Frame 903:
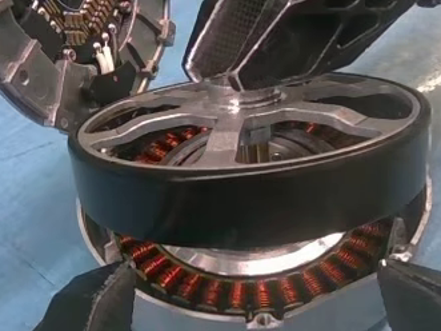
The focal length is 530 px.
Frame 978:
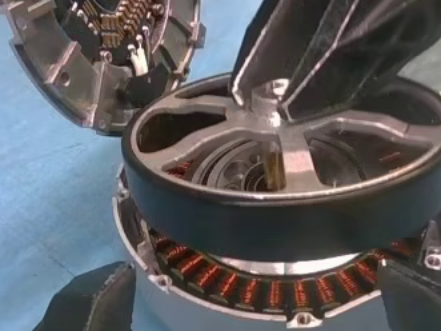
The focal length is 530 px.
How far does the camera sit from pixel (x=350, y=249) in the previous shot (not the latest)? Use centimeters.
Around 13.0 centimetres
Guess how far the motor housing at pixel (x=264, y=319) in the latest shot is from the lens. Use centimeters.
Around 11.1 centimetres
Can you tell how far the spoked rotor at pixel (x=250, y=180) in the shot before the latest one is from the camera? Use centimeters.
Around 9.1 centimetres
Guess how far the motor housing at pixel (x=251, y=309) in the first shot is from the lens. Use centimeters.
Around 11.9 centimetres
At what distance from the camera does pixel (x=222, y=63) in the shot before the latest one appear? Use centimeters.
Around 12.3 centimetres
